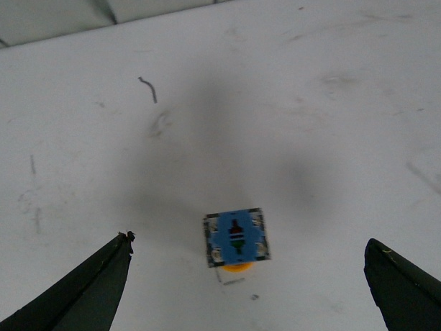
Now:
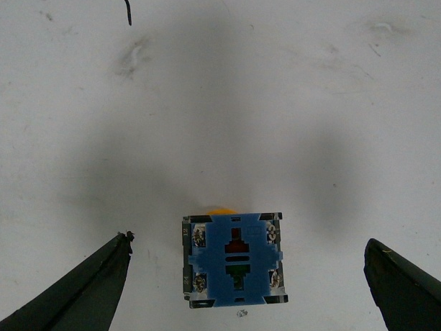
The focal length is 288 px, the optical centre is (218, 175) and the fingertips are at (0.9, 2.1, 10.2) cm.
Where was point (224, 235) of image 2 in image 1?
[227, 223]
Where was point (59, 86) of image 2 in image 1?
[111, 150]
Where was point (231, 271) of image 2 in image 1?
[234, 245]
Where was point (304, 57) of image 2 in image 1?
[279, 108]
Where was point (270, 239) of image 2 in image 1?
[257, 225]
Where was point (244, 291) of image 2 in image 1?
[242, 255]
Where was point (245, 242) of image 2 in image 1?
[240, 227]
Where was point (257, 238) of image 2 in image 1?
[247, 224]
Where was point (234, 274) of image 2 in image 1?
[236, 248]
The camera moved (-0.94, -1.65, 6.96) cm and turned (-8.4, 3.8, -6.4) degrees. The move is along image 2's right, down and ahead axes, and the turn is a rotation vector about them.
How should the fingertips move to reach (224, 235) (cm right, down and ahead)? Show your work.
Same point in image 1: (227, 223)
Lens distortion: small
Corrected for the turn = (227, 223) rotated by (8.4, -3.8, 6.4) degrees = (205, 180)
Parallax in y = 180 - 235 = -55 px
Pixels from centre = 180 - 175 = 5 px
Depth = (focal length · move down - pixels from centre · move ahead) / parallax = (288 · (-1.65) - 5 · 6.96) / (-55) = (-475.2 - 34.8) / (-55) = -510 / (-55) = 9.3 cm
Right of the camera = (x - centre x) · depth / focal length = (224 - 218) · 9.3 / 288 = 0.2 cm
Down from the camera = (y - centre y) · depth / focal length = (235 - 175) · 9.3 / 288 = 1.9 cm
Offset = (right, down, depth) - fingertips = (0.2, 1.9, 9.3) - (0.9, 2.1, 10.2) = (-0.7, -0.2, -0.9) cm
Between the fingers? yes
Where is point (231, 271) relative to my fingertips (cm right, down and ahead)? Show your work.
Same point in image 1: (234, 245)
Lens distortion: small
Corrected for the turn = (234, 245) rotated by (8.4, -3.8, 6.4) degrees = (209, 202)
Parallax in y = 202 - 271 = -69 px
Pixels from centre = 202 - 175 = 27 px
Depth = (focal length · move down - pixels from centre · move ahead) / parallax = (288 · (-1.65) - 27 · 6.96) / (-69) = (-475.2 - 187.92) / (-69) = -663.12 / (-69) = 9.6 cm
Right of the camera = (x - centre x) · depth / focal length = (231 - 218) · 9.6 / 288 = 0.4 cm
Down from the camera = (y - centre y) · depth / focal length = (271 - 175) · 9.6 / 288 = 3.2 cm
Offset = (right, down, depth) - fingertips = (0.4, 3.2, 9.6) - (0.9, 2.1, 10.2) = (-0.5, 1.1, -0.6) cm
Between the fingers? yes
